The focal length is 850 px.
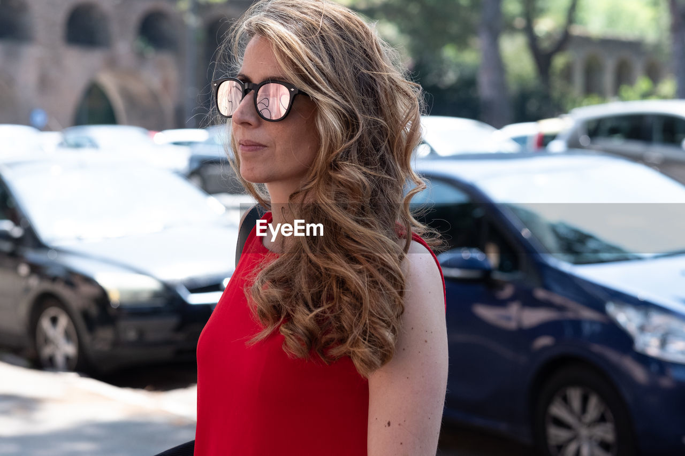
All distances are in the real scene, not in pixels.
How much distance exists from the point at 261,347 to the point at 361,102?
1.62 feet

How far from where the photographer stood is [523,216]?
4562mm

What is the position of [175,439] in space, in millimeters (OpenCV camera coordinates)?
(-896, 1136, 4551)

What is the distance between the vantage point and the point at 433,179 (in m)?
5.02

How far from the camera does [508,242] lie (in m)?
4.47

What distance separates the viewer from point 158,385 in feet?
19.6

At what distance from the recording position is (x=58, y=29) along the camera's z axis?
1432 inches

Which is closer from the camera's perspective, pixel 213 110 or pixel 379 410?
pixel 379 410

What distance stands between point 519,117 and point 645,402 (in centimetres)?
3133

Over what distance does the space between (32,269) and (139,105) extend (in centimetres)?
3609

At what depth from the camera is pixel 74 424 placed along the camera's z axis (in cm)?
481

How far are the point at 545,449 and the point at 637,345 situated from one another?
75cm

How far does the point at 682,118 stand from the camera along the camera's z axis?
1170cm

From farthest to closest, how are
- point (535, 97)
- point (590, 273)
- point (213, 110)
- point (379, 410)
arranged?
point (535, 97) → point (590, 273) → point (213, 110) → point (379, 410)

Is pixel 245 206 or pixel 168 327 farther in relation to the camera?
pixel 168 327

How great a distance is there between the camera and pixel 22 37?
36406 mm

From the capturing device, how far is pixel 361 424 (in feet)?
4.91

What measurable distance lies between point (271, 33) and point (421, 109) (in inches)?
21.0

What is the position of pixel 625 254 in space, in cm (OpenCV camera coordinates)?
(148, 14, 444)

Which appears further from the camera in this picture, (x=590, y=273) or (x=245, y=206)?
(x=590, y=273)

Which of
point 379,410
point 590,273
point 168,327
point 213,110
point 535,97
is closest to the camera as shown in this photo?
point 379,410

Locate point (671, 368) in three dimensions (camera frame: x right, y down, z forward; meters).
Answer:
(1.45, 0.62, 3.73)

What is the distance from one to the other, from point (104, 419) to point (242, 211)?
113 inches
